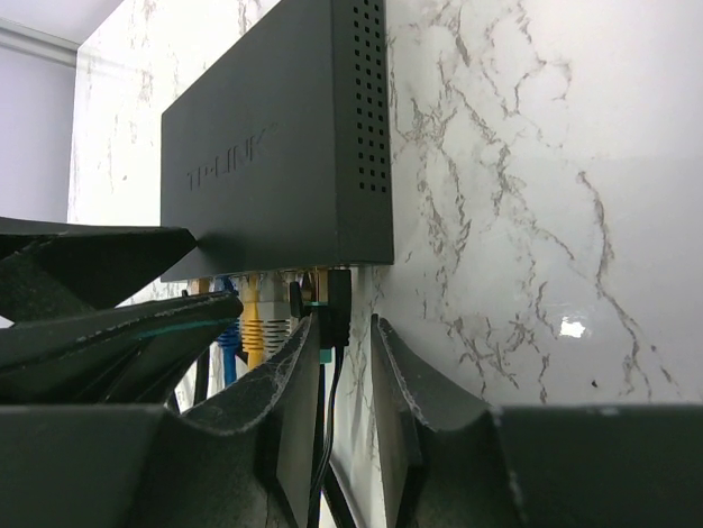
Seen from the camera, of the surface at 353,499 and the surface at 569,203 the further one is the surface at 353,499.
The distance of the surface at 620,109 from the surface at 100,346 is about 0.161 meters.
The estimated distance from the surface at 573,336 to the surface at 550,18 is 0.081 meters.
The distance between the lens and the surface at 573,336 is 0.106 meters.
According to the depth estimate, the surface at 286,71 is 0.158 meters from the camera.
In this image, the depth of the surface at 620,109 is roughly 0.100 meters.
